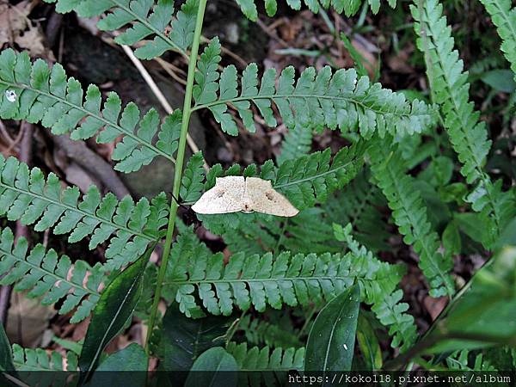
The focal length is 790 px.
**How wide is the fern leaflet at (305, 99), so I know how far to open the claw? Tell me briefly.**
2.2 cm

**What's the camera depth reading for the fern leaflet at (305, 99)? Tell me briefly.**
I'd say 29.3 cm.

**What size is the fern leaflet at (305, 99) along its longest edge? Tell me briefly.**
close to 8.9 cm

